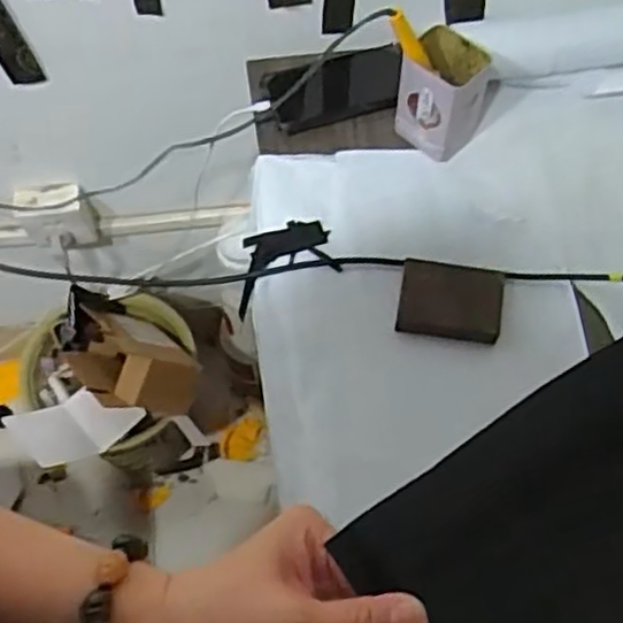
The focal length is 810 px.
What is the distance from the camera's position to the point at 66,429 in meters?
1.22

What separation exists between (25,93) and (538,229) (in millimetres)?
600

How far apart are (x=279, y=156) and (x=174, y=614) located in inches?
23.38

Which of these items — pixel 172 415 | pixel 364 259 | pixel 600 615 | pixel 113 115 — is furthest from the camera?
pixel 172 415

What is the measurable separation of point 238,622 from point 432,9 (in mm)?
731

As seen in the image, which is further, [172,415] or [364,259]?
[172,415]

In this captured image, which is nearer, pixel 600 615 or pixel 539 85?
pixel 600 615

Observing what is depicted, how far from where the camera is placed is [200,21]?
2.928 feet

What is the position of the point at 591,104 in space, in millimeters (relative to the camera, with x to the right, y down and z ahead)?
(309, -229, 886)

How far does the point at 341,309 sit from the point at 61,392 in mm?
681

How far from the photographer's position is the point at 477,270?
778 mm

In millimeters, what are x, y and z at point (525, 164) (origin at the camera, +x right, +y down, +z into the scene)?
(226, -154, 848)

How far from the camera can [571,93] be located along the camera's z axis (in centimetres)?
89.9

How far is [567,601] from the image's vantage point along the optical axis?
35.9 centimetres

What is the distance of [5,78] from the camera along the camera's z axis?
936mm

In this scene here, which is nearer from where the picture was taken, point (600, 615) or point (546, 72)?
point (600, 615)

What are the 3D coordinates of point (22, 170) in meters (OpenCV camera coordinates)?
(-0.367, -0.179, 1.065)

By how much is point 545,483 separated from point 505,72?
631mm

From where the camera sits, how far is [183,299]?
1.46 meters

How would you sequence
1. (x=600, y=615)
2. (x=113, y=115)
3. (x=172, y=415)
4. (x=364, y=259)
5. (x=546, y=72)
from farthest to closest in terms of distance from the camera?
(x=172, y=415) > (x=113, y=115) > (x=546, y=72) > (x=364, y=259) > (x=600, y=615)

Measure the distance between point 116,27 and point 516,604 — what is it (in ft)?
2.48

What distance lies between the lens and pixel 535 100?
900 millimetres

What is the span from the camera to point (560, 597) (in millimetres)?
360
